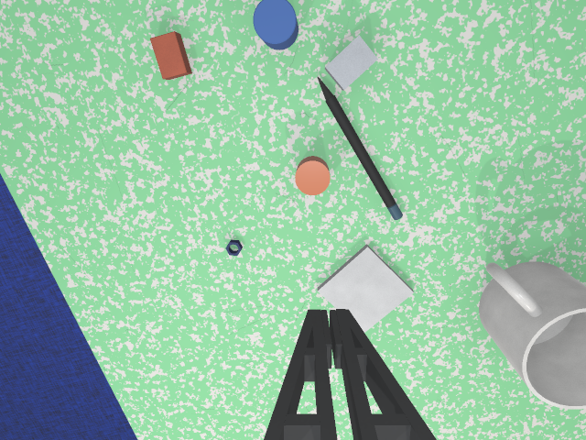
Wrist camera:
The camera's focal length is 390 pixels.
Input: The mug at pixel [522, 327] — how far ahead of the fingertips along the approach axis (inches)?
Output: 6.1 inches
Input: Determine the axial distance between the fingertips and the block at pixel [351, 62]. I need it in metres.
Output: 0.210 metres
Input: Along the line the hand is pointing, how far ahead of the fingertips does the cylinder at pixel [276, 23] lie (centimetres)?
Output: 19.4 centimetres
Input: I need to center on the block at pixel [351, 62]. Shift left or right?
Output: right
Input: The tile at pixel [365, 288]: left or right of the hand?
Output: right
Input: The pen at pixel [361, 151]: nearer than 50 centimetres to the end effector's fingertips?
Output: yes
